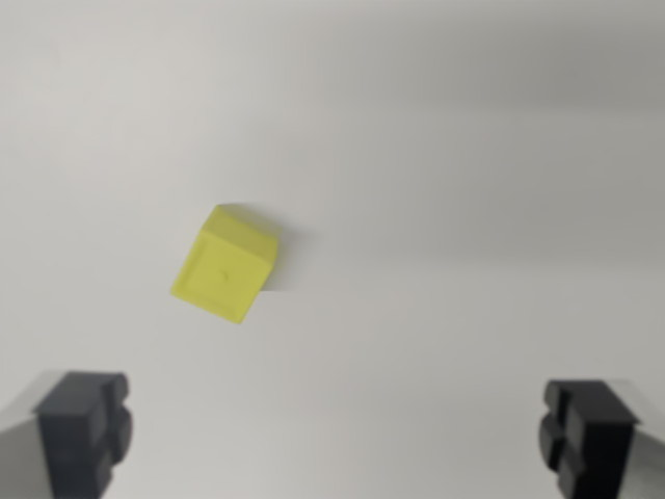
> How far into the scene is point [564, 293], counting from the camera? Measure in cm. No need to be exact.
44 cm
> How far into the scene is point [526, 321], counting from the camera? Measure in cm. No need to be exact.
44 cm
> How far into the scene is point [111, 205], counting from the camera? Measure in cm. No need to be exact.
40 cm
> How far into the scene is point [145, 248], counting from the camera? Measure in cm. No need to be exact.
41 cm
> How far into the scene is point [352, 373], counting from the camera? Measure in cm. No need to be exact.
45 cm
